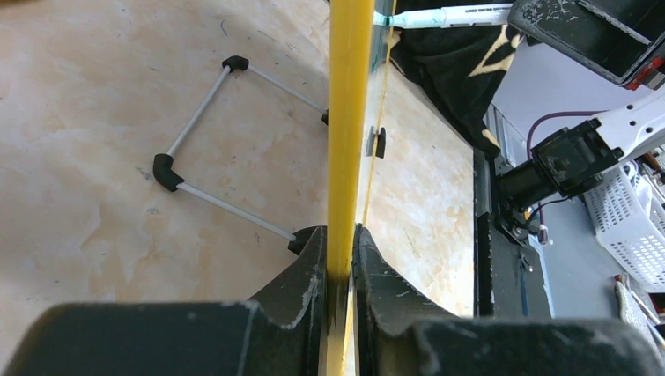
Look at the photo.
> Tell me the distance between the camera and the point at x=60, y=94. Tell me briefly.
22.5 centimetres, roughly.
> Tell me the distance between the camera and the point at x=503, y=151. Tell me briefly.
70.1 centimetres, roughly.
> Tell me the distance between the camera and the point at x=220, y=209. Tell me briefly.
25.5 centimetres, roughly.
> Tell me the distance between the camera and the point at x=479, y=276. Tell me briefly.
43.2 centimetres, roughly.
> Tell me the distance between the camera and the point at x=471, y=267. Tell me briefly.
42.5 centimetres, roughly.
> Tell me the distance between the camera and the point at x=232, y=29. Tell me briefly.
36.4 centimetres, roughly.
